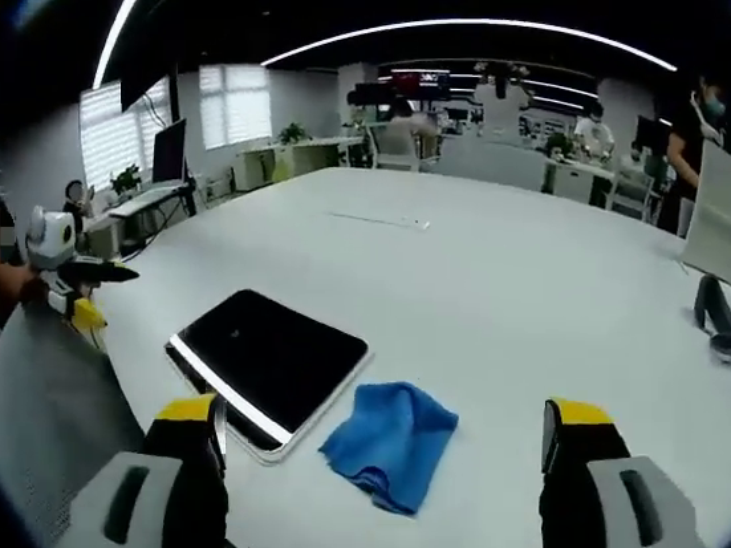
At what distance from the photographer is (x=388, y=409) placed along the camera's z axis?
0.675 feet

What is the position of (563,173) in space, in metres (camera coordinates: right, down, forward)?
(1.844, -0.955, 2.005)

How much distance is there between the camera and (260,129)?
172.26 inches

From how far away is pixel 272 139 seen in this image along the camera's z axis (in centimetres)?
467.1

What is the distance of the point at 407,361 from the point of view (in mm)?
268

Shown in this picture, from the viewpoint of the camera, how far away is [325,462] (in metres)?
0.179

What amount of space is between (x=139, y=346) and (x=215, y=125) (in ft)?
15.775

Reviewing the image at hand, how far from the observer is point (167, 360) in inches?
10.46

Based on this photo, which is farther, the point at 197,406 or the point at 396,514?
the point at 396,514

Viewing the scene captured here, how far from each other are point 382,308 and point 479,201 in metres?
0.558

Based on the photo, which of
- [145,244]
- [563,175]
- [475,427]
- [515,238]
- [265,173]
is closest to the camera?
[475,427]

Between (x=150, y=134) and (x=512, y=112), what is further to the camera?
(x=150, y=134)

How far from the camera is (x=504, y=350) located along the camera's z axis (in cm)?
26.8

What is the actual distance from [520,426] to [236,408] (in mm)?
255

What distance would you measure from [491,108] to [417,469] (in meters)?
2.506

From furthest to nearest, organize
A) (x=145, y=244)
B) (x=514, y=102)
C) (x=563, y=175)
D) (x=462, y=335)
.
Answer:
(x=563, y=175) > (x=514, y=102) > (x=145, y=244) > (x=462, y=335)

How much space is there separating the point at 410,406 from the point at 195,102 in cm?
503.4

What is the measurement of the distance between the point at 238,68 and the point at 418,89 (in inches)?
137.57

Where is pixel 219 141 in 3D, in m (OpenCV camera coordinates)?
(-2.462, -2.240, 3.847)

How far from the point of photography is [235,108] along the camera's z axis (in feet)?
12.657

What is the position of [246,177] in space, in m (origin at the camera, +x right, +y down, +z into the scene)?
(-2.082, -1.691, 4.338)

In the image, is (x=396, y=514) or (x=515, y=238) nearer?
(x=396, y=514)

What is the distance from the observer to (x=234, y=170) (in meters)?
4.252
